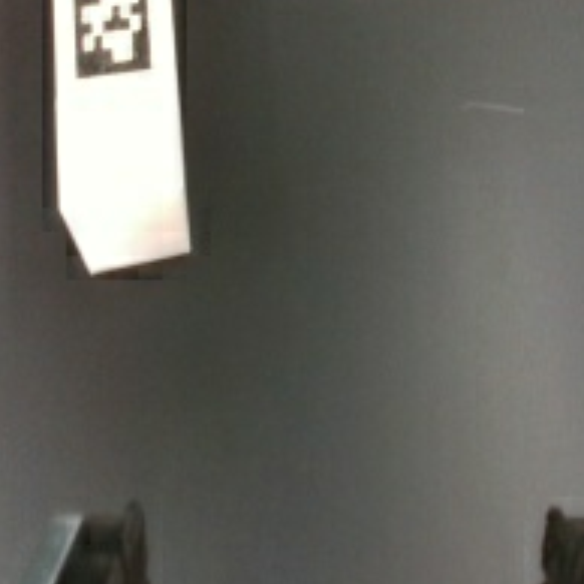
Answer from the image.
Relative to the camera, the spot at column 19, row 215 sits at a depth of 6 inches.
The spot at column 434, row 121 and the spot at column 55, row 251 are 5 inches apart.
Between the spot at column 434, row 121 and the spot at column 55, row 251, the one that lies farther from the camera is the spot at column 434, row 121.
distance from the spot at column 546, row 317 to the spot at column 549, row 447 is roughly 1 inch
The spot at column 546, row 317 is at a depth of 7 inches.
